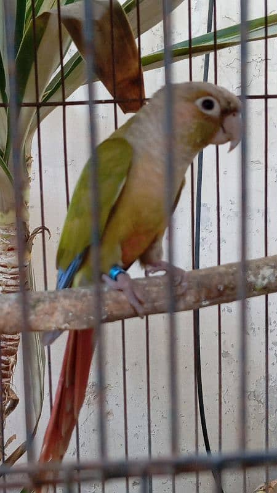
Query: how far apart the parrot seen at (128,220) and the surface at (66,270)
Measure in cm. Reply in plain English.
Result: Close to 4.7 cm.
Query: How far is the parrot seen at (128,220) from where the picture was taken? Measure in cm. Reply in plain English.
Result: 42.9 cm or so.
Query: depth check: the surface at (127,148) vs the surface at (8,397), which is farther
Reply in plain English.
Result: The surface at (8,397) is the more distant one.
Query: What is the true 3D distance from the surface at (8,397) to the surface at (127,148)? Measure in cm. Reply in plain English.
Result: Approximately 19.5 cm.
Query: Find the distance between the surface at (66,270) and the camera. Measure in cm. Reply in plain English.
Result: About 43.8 cm.
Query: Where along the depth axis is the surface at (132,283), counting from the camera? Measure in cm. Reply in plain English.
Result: Depth: 40.5 cm.
